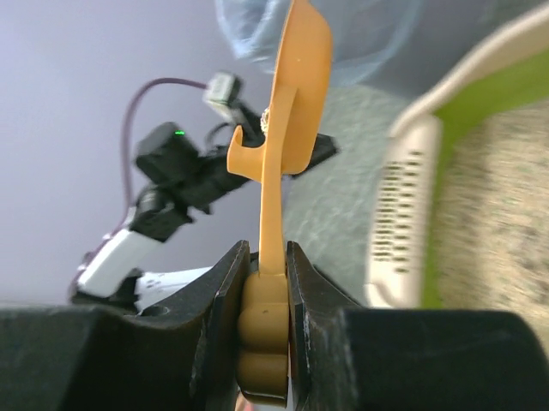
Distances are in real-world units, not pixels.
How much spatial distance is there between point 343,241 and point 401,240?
0.259 meters

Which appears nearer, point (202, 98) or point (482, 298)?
point (482, 298)

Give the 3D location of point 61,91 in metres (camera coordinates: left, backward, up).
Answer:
(0.475, -0.719, 0.244)

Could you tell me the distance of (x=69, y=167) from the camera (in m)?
0.757

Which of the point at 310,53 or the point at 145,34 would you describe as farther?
the point at 145,34

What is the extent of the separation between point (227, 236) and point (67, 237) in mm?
384

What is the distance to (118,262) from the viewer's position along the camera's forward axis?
0.515 metres

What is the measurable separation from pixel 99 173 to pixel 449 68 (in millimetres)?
740

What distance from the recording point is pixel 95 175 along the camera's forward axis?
30.66 inches

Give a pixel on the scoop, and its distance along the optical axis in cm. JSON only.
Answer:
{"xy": [292, 103], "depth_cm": 18.0}

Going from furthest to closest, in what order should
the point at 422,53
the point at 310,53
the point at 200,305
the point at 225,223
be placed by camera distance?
the point at 225,223, the point at 422,53, the point at 310,53, the point at 200,305

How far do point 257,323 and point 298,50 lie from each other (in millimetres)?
149

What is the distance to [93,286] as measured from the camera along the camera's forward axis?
0.540 m

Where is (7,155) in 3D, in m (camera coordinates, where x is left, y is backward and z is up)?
(0.585, -0.711, 0.104)

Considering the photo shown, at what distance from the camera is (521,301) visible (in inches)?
12.33

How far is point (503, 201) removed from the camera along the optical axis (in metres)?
0.345

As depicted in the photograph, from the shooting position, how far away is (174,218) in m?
0.453

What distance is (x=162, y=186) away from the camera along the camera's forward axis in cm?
43.3
